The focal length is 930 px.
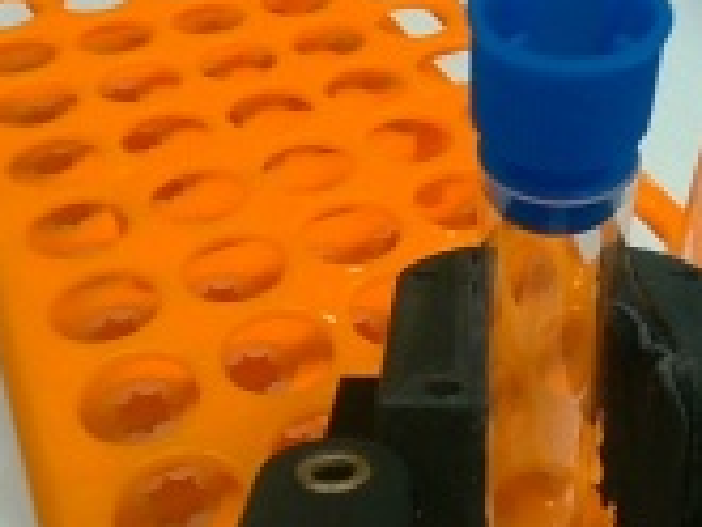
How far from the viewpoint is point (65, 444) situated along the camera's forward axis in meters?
0.141

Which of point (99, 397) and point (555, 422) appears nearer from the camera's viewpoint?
point (555, 422)

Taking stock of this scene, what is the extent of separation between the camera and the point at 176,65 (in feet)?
0.722

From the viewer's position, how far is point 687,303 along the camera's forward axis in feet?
0.277

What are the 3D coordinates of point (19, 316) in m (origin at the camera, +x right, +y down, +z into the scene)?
(-0.055, 0.009, 0.162)

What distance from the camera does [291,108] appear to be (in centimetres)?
21.1

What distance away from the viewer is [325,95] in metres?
0.208

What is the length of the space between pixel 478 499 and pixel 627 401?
18mm

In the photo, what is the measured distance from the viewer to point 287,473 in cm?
7.2

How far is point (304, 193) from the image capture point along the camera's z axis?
183 mm

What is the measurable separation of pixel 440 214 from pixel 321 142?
1.26 inches

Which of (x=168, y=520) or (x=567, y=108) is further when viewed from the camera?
(x=168, y=520)

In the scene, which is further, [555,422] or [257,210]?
[257,210]

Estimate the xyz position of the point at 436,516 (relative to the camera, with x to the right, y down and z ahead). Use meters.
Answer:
(0.007, 0.022, 0.078)

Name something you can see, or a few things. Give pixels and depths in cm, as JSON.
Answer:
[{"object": "orange tube rack", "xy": [176, 214], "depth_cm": 18.3}]

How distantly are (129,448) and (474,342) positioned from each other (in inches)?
2.93

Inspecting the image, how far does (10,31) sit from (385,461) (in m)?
0.193

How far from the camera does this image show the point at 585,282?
3.15 inches
